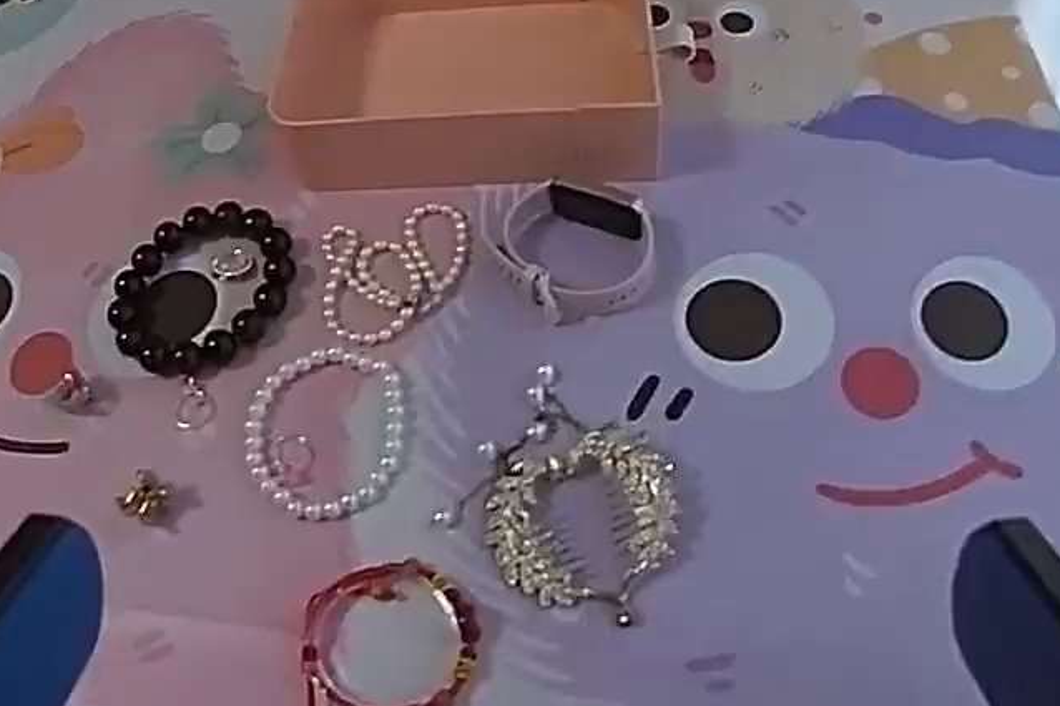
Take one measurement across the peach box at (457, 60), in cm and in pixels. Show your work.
Physical span ≈ 18.6 cm
Edges: (278, 67), (653, 53)
Span in pixels = √((653 - 278)² + (67 - 53)²) = 375 px
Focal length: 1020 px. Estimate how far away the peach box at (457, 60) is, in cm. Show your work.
Distance = focal length × physical span / span in pixels = 1020 × 18.6 / 375 = 50.6 cm
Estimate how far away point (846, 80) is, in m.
0.495
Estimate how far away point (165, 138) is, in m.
0.506
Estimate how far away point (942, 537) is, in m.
0.347
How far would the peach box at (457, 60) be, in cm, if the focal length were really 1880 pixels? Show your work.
Distance = focal length × physical span / span in pixels = 1880 × 18.6 / 375 = 93.2 cm
